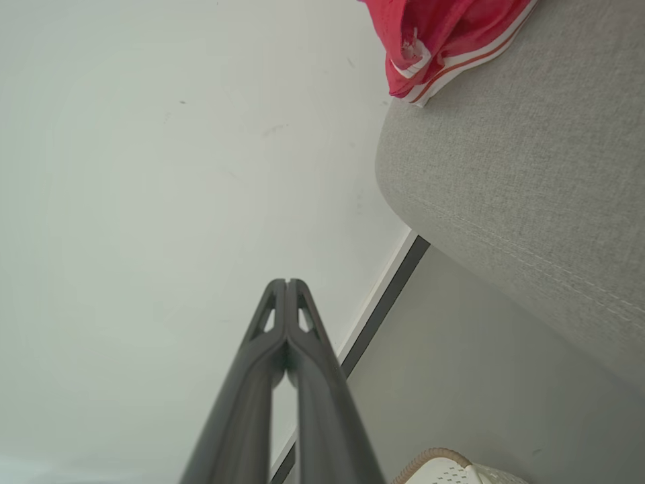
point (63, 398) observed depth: 27.7 in
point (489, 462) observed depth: 19.5 in
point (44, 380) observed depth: 26.7 in
